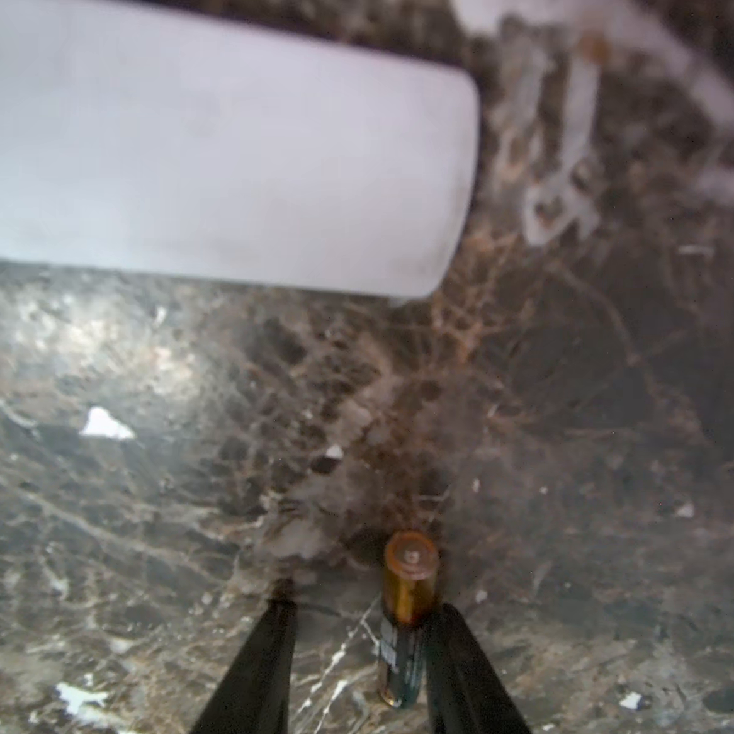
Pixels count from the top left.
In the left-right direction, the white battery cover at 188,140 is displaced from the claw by 0.7 inches to the left.
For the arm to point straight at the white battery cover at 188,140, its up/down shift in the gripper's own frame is 3.5 inches up.
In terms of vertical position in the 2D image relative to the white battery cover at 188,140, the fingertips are further down.
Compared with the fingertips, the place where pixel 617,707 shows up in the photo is lower.
